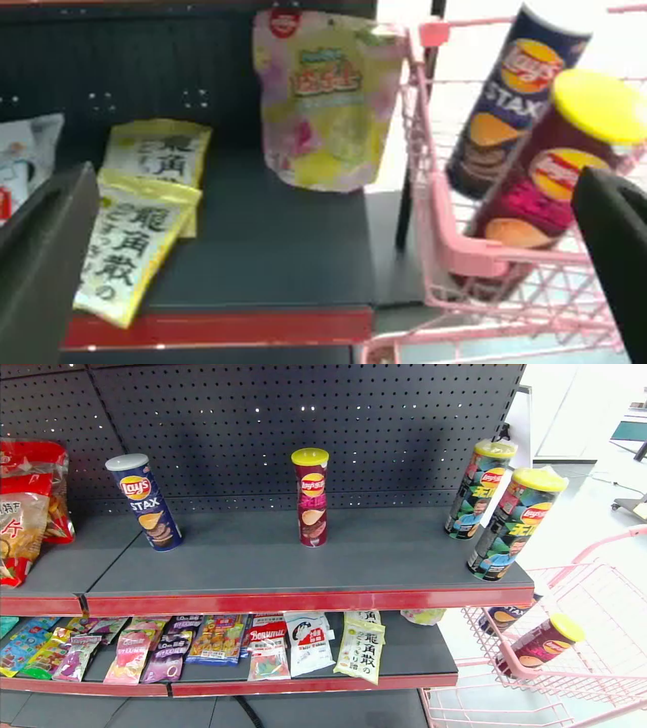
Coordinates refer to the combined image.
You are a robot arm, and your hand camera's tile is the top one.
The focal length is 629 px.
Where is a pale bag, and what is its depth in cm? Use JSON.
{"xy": [326, 102], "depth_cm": 71.3}
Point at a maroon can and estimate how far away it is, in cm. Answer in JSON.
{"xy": [546, 169], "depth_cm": 44.4}
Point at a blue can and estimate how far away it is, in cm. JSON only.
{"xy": [517, 83], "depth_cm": 53.2}
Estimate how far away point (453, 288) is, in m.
0.531
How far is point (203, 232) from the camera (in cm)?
73.4
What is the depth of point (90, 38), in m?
0.757
